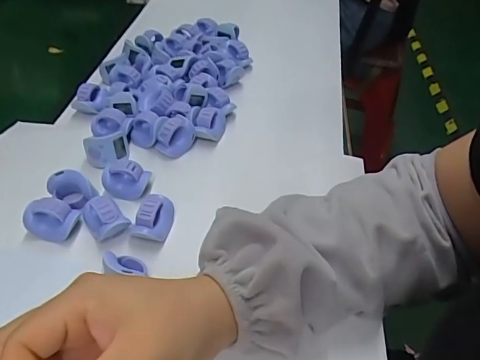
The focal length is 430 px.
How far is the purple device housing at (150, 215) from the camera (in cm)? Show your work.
Edges: (163, 195), (146, 239)
Actual size: about 3.9 cm
Size in pixels = sqrt((163 - 146)^2 + (239 - 195)^2) = 47 px
Depth = focal length * actual size / size in pixels = 430 * 3.9 / 47 = 35.7 cm
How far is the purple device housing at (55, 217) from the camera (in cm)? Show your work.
Edges: (27, 205), (70, 231)
Actual size: about 4.2 cm
Size in pixels = sqrt((70 - 27)^2 + (231 - 205)^2) = 50 px
Depth = focal length * actual size / size in pixels = 430 * 4.2 / 50 = 36.1 cm
